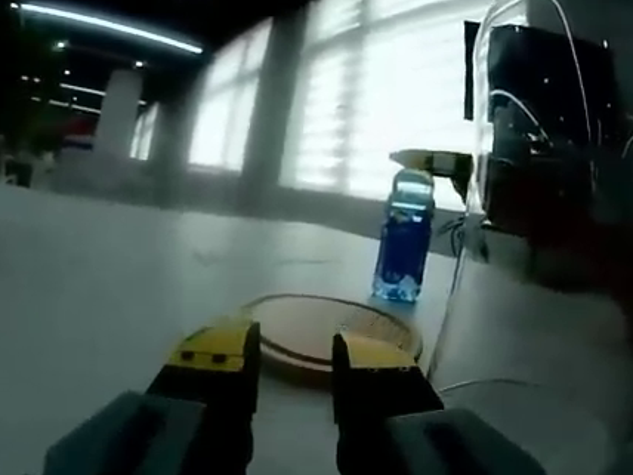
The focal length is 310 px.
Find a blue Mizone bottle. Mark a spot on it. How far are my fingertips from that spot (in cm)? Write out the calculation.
Where the fingertips would meet: pixel (304, 315), depth ≈ 12.4 cm
Blue Mizone bottle: pixel (408, 227), depth ≈ 40.9 cm
Forward = object depth − fingertip depth = 40.9 − 12.4 = 28.5 cm
Right of the fingertips ≈ 13.6 cm
Down from the fingertips ≈ -0.6 cm
Straight-line distance = √(forward² + right² + down²) = √(28.5² + 13.6² + (-0.6)²) = 31.6 cm
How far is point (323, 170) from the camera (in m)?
2.110
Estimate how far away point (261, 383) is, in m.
0.177
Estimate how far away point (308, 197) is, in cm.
217.4
